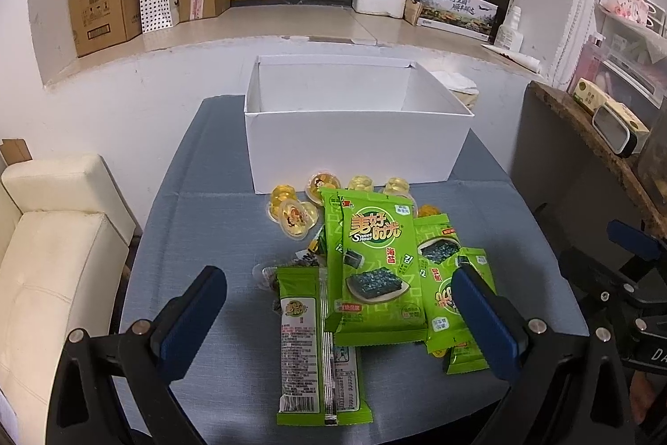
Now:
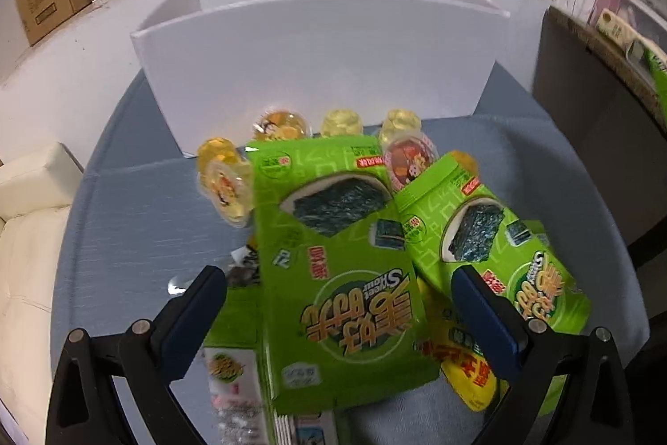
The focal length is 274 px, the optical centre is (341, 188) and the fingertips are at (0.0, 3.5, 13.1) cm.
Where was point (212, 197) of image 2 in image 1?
[280, 221]
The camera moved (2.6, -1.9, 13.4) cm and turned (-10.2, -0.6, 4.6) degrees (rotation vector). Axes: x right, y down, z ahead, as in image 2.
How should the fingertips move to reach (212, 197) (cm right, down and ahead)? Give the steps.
Match in image 1: (280, 221)
Lens distortion: too large to triangulate
Depth ≈ 18.1 cm
Right of the camera ≈ -9.2 cm
Down from the camera ≈ 0.6 cm
From the fingertips = (right, down, depth) − fingertips = (-9.2, 0.6, 18.1) − (0.0, 3.5, 13.1) = (-9.2, -2.9, 5.0) cm
Between the fingers? no
